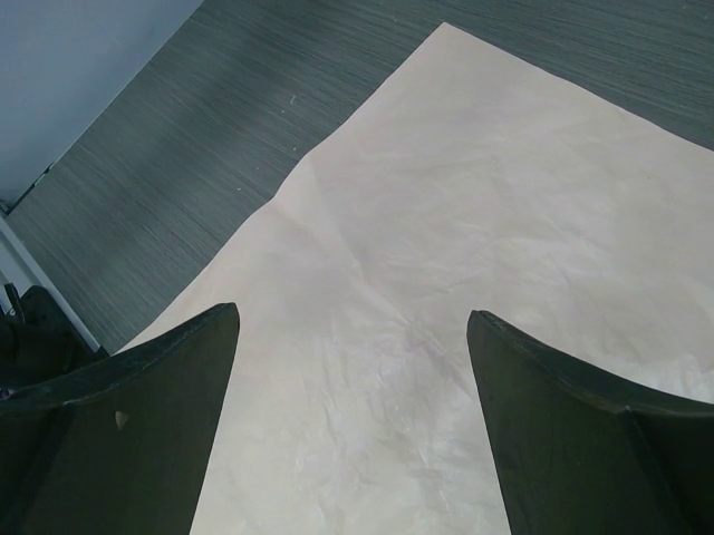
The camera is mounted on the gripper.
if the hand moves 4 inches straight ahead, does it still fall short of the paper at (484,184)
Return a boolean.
True
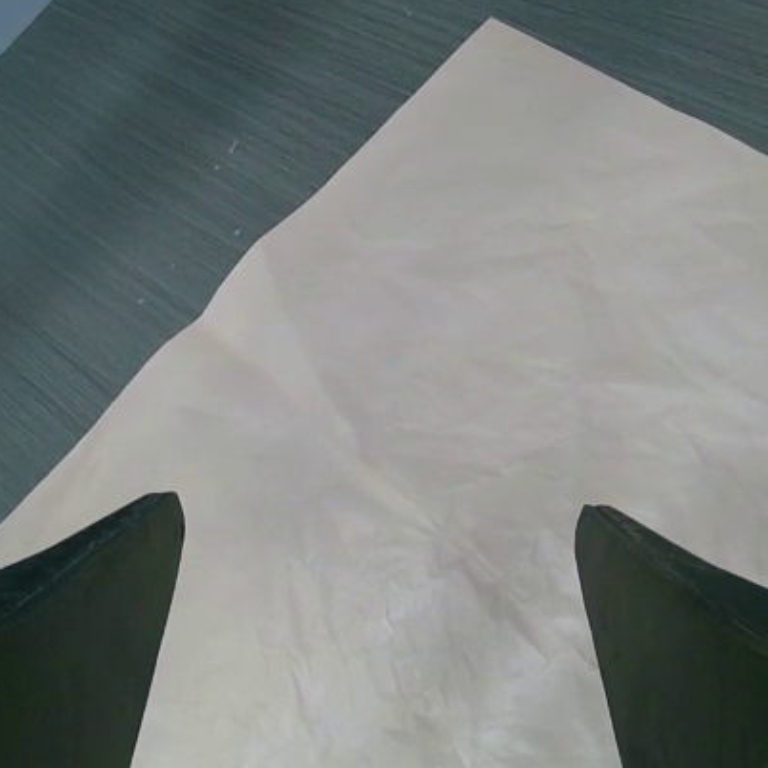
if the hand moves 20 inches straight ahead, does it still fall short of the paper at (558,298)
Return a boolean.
False
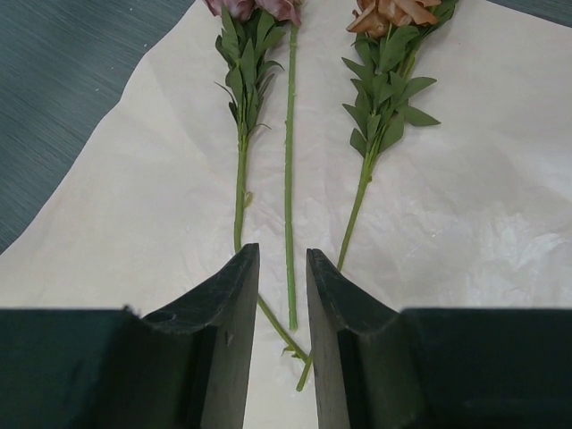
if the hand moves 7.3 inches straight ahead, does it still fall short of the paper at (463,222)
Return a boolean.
False
